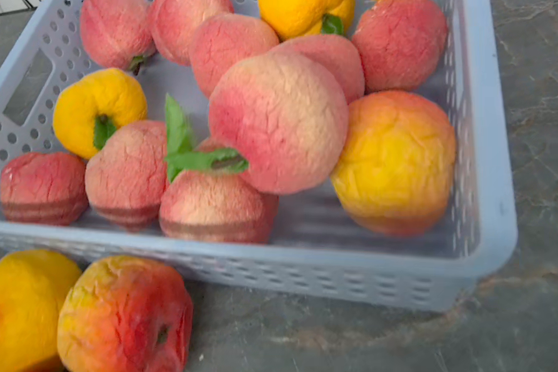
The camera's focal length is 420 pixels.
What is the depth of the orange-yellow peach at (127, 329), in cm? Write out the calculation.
Real size: about 6.9 cm
Edges: (61, 317), (188, 341)
Size in pixels = sqrt((188 - 61)^2 + (341 - 317)^2) = 129 px
Distance = focal length * real size / size in pixels = 420 * 6.9 / 129 = 22.5 cm
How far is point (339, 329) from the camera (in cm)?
23.3
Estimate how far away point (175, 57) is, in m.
0.354
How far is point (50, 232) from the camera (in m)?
0.230
